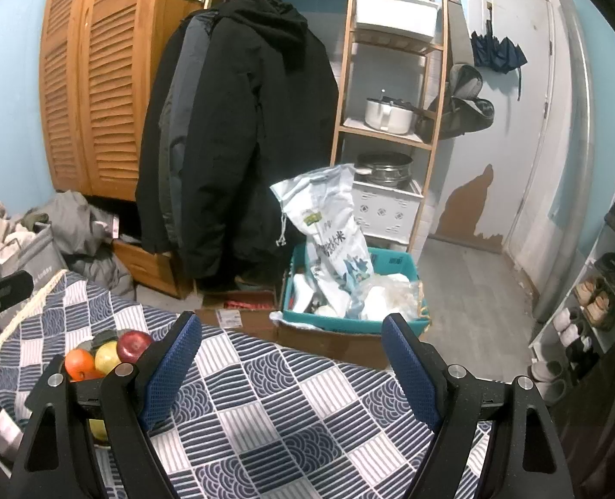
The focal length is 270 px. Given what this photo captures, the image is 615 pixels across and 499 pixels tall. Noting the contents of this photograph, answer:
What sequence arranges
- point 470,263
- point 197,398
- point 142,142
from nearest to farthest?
point 197,398, point 142,142, point 470,263

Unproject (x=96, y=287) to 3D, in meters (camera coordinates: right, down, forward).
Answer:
(-0.503, 0.094, 0.485)

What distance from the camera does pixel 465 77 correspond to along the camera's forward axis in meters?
0.577

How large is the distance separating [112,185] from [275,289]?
69.6cm

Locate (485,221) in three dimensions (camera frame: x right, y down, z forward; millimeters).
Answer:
(1190, -180, 1480)

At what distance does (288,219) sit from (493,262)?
1.573 metres

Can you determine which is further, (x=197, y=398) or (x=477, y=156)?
(x=477, y=156)

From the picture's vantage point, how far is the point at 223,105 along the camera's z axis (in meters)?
0.498

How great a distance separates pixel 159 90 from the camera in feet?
1.701

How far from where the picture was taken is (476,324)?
3.390 ft

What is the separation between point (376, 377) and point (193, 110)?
2.141ft

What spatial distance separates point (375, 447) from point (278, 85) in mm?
752

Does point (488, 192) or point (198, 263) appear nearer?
point (198, 263)

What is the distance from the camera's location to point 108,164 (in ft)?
2.266

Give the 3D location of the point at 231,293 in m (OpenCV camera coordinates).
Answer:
(-0.267, 0.154, 0.900)

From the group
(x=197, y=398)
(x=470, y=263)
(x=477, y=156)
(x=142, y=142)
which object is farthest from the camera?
(x=470, y=263)

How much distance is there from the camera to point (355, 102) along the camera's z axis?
87.7cm

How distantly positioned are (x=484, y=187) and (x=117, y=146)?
186.3cm

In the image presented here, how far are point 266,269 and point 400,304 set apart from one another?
1.254 feet

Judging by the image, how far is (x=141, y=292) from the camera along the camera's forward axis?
0.972 metres

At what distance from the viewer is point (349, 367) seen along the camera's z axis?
0.428m

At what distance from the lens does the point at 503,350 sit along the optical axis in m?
0.893

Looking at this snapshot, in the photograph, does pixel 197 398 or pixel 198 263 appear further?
pixel 198 263
